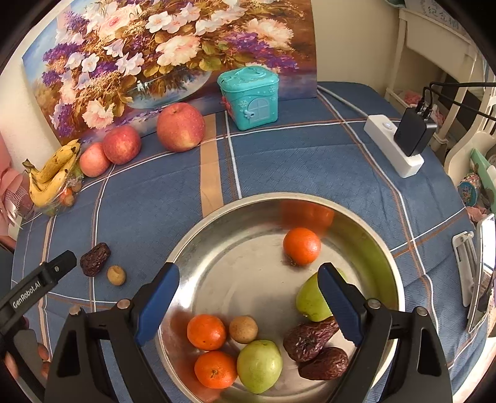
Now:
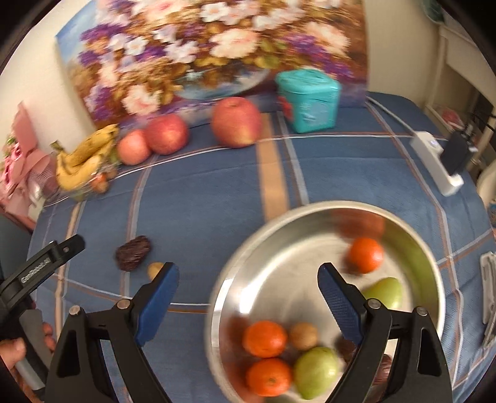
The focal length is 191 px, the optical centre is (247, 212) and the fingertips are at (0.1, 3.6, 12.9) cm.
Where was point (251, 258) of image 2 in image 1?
[187, 255]
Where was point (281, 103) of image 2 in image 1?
[224, 103]
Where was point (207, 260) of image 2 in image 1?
[153, 261]
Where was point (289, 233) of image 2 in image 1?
[223, 228]
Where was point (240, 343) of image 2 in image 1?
[186, 337]
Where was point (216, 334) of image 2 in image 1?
[161, 328]
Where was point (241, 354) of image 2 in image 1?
[188, 348]
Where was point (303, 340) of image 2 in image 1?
[242, 332]
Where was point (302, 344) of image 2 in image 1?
[241, 337]
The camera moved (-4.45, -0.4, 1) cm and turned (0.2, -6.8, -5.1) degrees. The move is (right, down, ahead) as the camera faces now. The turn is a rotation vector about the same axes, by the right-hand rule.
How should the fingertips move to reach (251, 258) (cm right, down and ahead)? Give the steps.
Same point in image 1: (187, 255)
Lens distortion: too large to triangulate
Estimated depth ≈ 16.9 cm
Right of the camera = (x - centre x) × depth / focal length = (251 - 247) × 16.9 / 191 = 0.4 cm
Down from the camera = (y - centre y) × depth / focal length = (258 - 212) × 16.9 / 191 = 4.1 cm
Offset = (right, down, depth) - fingertips = (0.4, 4.1, 16.9) - (0.1, 3.6, 12.9) = (0.3, 0.5, 4.0) cm
If I closed now, would that point be between the fingertips? no
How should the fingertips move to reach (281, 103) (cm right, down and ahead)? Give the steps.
Same point in image 1: (224, 103)
Lens distortion: too large to triangulate
Estimated depth ≈ 27.2 cm
Right of the camera ≈ 5.6 cm
Down from the camera ≈ -18.0 cm
Offset = (right, down, depth) - fingertips = (5.6, -18.0, 27.2) - (0.1, 3.6, 12.9) = (5.5, -21.6, 14.3) cm
If I closed now, would that point be between the fingertips? no
